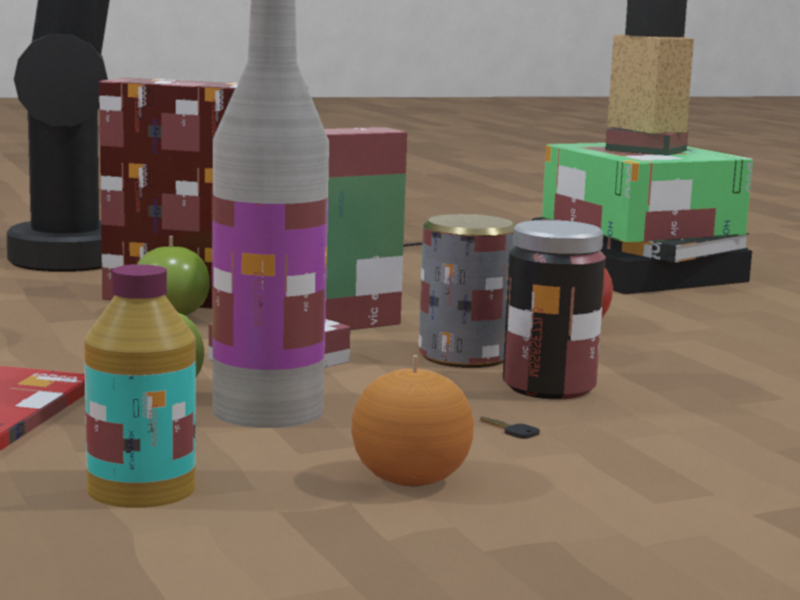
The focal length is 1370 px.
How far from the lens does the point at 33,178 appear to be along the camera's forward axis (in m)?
1.364

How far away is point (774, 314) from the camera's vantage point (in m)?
1.278

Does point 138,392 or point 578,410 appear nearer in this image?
point 138,392

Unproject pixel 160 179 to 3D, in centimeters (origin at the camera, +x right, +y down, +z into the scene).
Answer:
(-21.2, -10.6, 120.8)

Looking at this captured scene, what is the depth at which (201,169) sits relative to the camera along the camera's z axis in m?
1.198

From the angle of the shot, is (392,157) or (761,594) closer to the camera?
(761,594)

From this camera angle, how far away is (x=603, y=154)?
1.377 metres

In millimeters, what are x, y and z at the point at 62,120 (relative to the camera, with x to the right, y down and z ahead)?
(-328, -174, 1327)

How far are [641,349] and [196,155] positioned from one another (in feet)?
1.373

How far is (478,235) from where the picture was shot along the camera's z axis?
1035 millimetres

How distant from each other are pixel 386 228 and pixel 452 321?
0.145 m

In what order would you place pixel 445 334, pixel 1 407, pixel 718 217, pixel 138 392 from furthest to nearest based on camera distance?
pixel 718 217, pixel 445 334, pixel 1 407, pixel 138 392

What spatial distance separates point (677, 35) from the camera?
1370 mm

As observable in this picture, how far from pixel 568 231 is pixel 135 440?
0.369 m

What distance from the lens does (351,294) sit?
1.158 m

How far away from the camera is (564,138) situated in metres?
2.736

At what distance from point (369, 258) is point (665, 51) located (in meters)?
0.411
